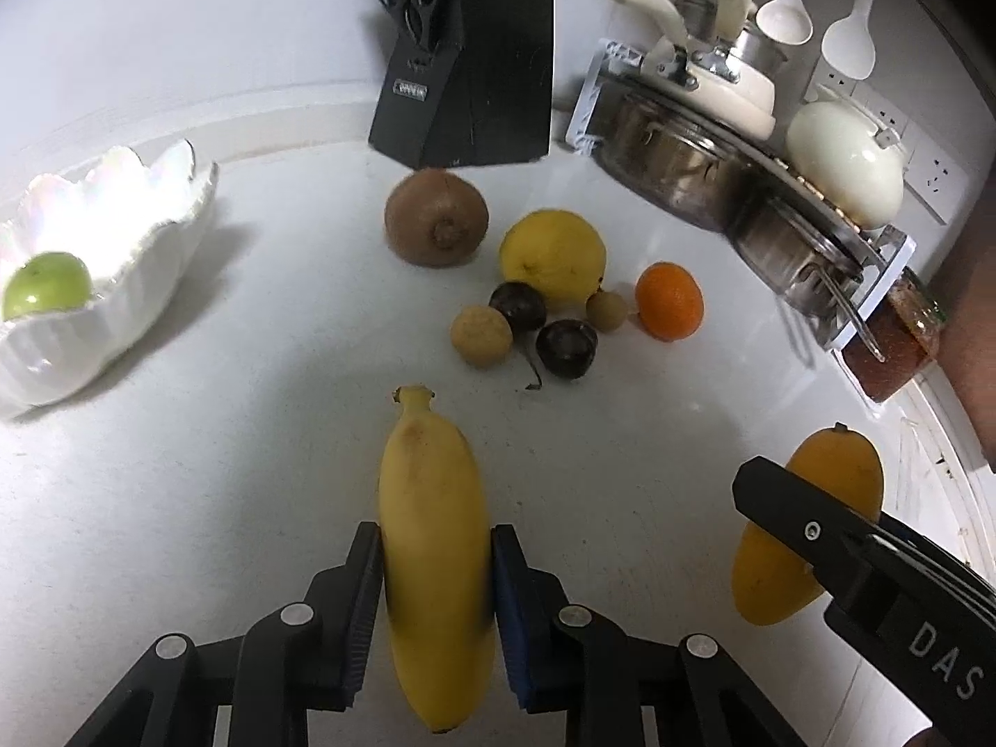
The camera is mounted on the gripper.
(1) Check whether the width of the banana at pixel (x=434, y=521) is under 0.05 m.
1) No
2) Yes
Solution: 2
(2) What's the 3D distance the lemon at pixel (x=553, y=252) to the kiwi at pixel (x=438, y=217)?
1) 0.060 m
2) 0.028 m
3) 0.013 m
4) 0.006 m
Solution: 1
